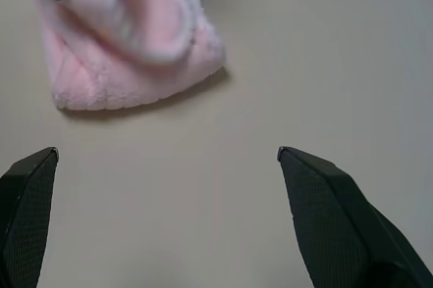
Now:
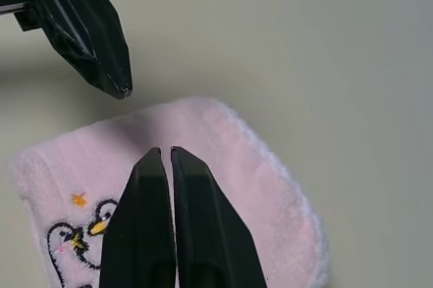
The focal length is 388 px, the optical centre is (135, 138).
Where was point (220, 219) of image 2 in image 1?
on the gripper
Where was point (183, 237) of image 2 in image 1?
on the gripper
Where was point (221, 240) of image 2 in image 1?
on the gripper
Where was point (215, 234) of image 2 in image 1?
on the gripper
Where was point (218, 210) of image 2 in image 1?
on the gripper
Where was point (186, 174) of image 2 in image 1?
on the gripper
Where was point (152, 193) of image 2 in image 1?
on the gripper
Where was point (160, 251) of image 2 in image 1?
on the gripper
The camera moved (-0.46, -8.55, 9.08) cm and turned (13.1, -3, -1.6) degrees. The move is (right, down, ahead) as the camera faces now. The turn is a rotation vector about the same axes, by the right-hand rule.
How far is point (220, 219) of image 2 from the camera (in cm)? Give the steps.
Match in image 1: it moves with the camera, so can't triangulate
Depth ≈ 9.3 cm
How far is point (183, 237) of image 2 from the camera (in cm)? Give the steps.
Match in image 1: it moves with the camera, so can't triangulate
Depth ≈ 9.0 cm
